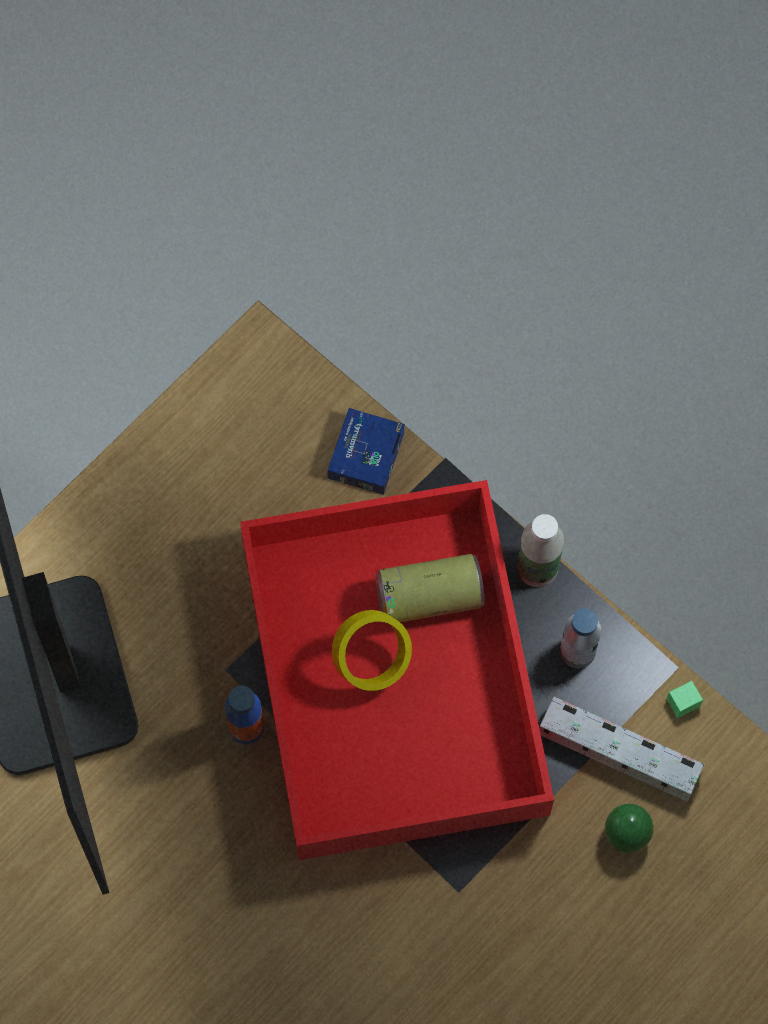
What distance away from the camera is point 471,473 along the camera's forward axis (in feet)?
13.885

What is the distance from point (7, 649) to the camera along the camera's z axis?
10.645 feet

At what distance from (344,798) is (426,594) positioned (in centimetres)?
25.9

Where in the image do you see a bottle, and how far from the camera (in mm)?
(580,639), 3161 mm

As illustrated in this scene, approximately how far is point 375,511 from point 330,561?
0.088 metres

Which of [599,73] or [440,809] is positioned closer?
[440,809]

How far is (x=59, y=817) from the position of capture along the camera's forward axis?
10.448ft

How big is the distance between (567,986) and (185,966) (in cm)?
44.0

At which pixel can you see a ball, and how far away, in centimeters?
[629, 828], 312.6 centimeters

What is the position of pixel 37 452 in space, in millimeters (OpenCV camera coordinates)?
(-542, -93, 4241)

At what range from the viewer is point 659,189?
173.38 inches

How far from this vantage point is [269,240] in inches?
172.00

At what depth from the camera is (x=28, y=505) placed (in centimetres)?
421.0

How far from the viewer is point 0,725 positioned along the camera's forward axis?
126.47 inches

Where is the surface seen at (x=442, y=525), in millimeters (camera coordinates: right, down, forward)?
(71, 16, 3309)

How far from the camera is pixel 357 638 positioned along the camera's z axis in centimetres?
325.8

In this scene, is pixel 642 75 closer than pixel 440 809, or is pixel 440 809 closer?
pixel 440 809

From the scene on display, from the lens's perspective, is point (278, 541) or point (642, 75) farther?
point (642, 75)

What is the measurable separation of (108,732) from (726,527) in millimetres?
1333
